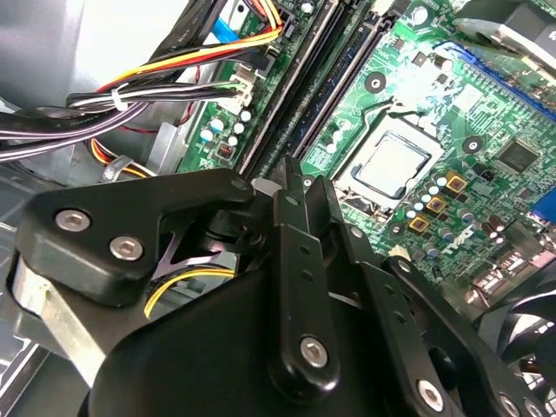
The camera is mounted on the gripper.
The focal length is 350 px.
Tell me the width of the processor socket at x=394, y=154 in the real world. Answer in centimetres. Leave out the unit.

4.7

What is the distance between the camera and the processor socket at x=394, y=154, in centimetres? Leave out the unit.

21.4

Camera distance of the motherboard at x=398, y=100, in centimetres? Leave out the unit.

20.1

